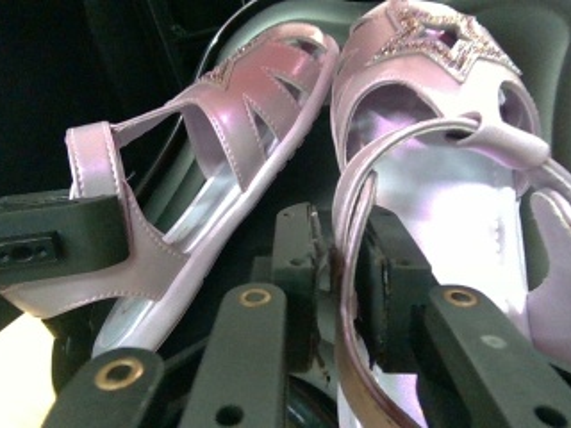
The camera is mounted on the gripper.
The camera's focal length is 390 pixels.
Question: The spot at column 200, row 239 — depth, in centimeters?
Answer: Approximately 17.2 cm.

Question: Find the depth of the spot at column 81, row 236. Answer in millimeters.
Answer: Estimated at 125 mm.

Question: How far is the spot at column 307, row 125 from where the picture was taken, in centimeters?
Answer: I'd estimate 17.3 cm.

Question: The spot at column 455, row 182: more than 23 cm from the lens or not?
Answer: no

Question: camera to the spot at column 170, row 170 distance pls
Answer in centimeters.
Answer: 24.8 cm.

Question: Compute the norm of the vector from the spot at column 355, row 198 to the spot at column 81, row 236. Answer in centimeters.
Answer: Close to 8.7 cm.

